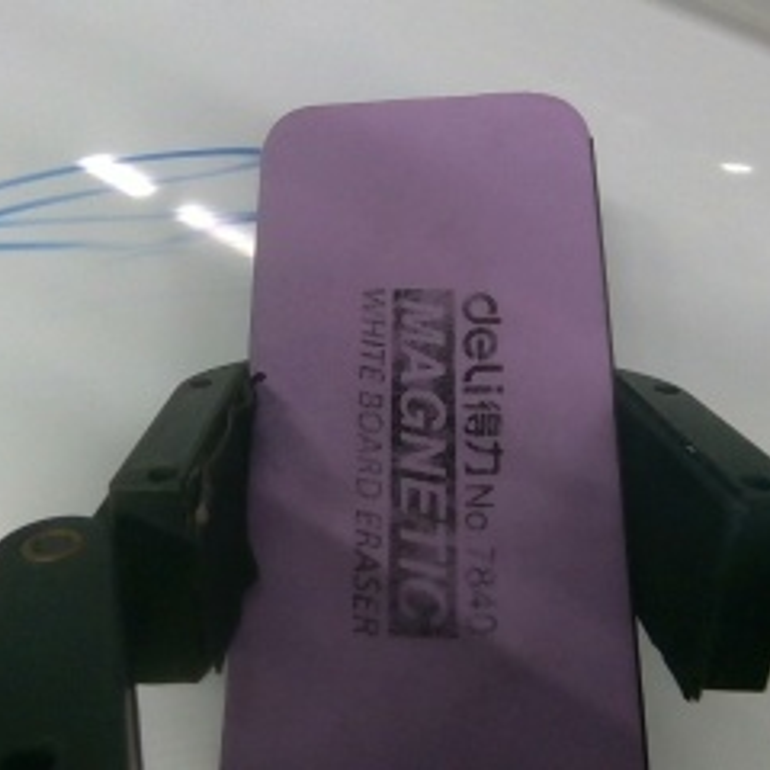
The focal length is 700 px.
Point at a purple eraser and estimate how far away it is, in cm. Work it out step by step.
Position in the image: (434, 649)
Edge pixels: (255, 433), (611, 433)
Span in the image = 611 − 255 = 356 px
Physical span ≈ 4.3 cm
Distance from the camera = focal length × physical span / span in the image = 700 × 4.3 / 356 = 8.5 cm
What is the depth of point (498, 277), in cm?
8.8
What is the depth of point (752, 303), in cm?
13.4
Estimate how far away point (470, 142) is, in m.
0.092
